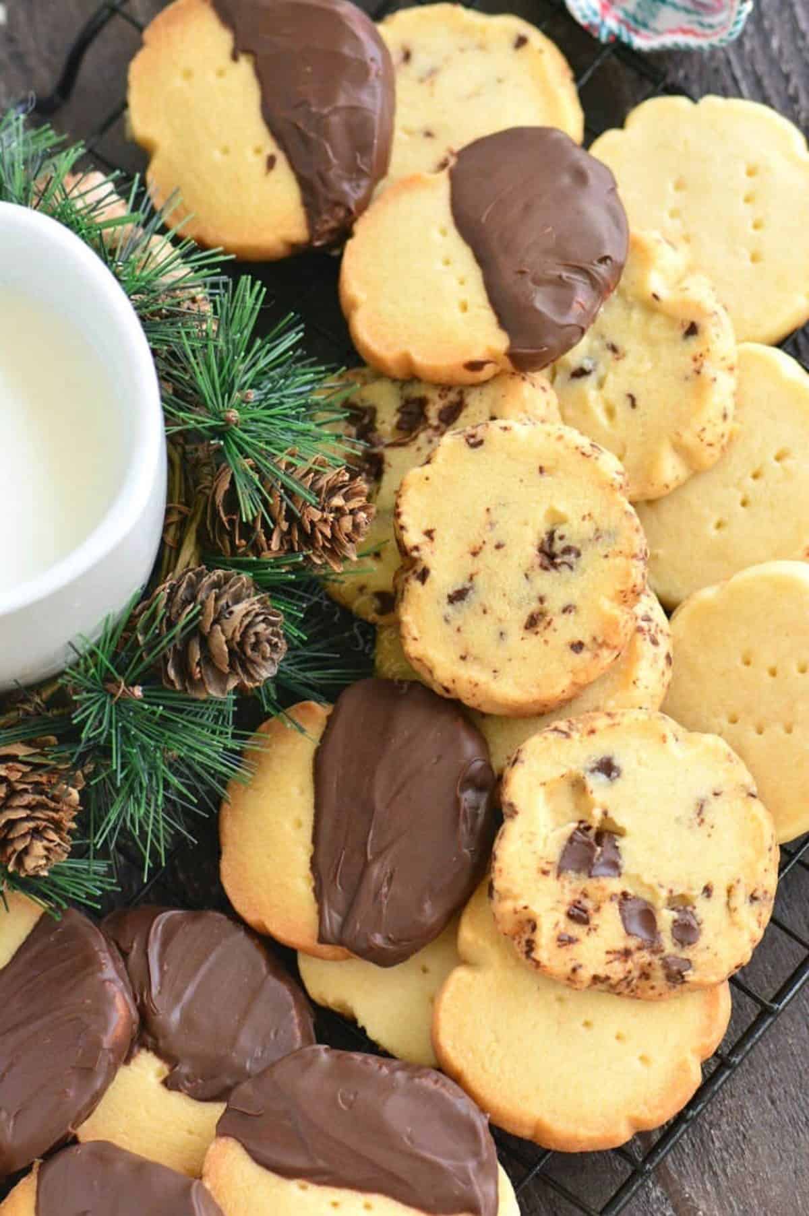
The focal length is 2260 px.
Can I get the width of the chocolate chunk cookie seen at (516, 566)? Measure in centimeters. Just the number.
6.0
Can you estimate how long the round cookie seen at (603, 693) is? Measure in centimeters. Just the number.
6.0
